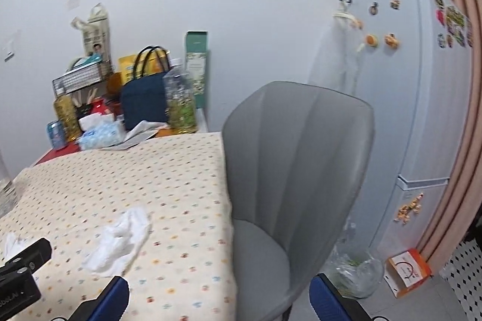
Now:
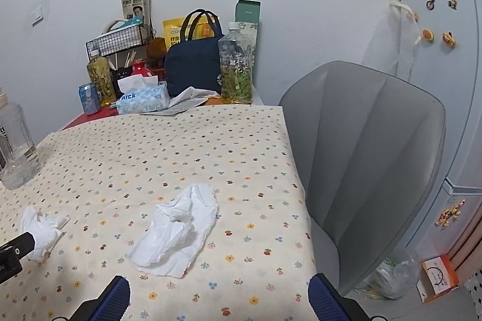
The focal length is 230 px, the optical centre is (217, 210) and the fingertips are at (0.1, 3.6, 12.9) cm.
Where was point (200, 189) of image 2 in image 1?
[137, 212]
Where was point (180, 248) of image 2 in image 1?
[120, 256]
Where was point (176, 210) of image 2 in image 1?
[118, 229]
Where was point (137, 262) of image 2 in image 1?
[91, 268]
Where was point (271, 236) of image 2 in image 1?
[189, 243]
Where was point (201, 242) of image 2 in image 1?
[135, 251]
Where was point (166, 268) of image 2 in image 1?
[110, 271]
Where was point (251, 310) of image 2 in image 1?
[168, 299]
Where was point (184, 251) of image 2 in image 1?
[122, 258]
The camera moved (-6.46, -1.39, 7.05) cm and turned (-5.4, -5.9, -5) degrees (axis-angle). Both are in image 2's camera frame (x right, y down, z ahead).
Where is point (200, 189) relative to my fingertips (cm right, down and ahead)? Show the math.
In image 1: (137, 212)
Lens distortion: too large to triangulate
Estimated depth ≈ 27.0 cm
Right of the camera = (x - centre x) × depth / focal length = (200 - 217) × 27.0 / 230 = -2.0 cm
Down from the camera = (y - centre y) × depth / focal length = (189 - 210) × 27.0 / 230 = -2.5 cm
From the fingertips = (right, down, depth) - fingertips = (-2.0, -2.5, 27.0) - (0.1, 3.6, 12.9) = (-2.1, -6.1, 14.1) cm
If I closed now, would that point be between the fingertips? no
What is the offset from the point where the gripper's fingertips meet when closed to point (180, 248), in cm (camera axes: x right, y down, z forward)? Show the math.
In image 1: (120, 256)
Lens distortion: too large to triangulate
Estimated depth ≈ 20.8 cm
Right of the camera = (x - centre x) × depth / focal length = (180 - 217) × 20.8 / 230 = -3.3 cm
Down from the camera = (y - centre y) × depth / focal length = (248 - 210) × 20.8 / 230 = 3.4 cm
From the fingertips = (right, down, depth) - fingertips = (-3.3, 3.4, 20.8) - (0.1, 3.6, 12.9) = (-3.4, -0.2, 7.9) cm
If I closed now, would that point be between the fingertips? no
